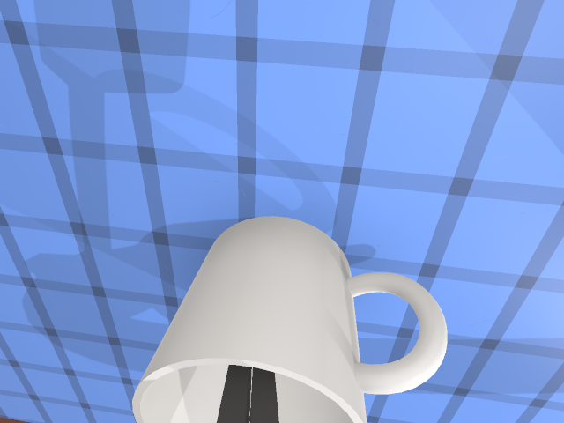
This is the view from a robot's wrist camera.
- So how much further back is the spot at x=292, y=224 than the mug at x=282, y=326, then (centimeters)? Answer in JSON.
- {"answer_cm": 5.7}
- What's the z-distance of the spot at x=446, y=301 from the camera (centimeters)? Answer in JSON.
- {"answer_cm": 18.6}
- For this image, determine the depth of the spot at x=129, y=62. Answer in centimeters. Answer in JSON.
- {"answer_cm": 14.1}
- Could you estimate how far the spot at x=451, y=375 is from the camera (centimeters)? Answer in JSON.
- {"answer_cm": 21.8}
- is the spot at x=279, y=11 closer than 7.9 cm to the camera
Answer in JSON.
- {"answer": false}
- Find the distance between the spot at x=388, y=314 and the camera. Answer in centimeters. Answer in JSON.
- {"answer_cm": 19.7}
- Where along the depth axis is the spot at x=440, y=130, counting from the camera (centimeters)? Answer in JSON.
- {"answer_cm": 13.9}
